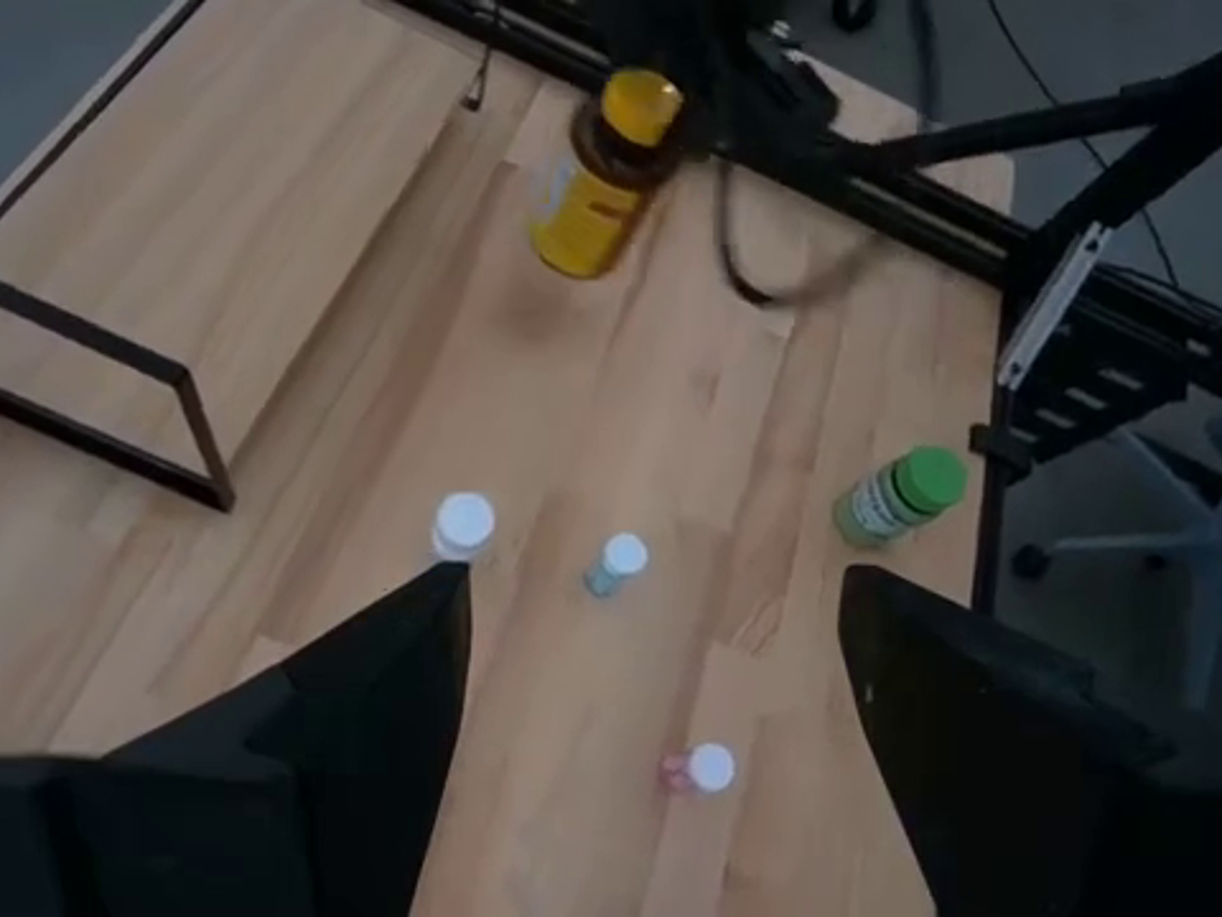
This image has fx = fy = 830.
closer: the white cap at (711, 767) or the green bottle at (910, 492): The white cap
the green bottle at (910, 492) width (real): 4.7 cm
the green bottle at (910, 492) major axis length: 10.4 cm
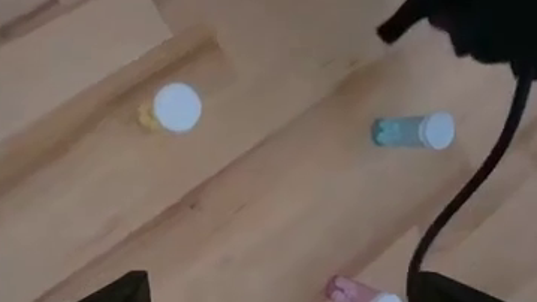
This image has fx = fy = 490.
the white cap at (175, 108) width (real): 2.6 cm
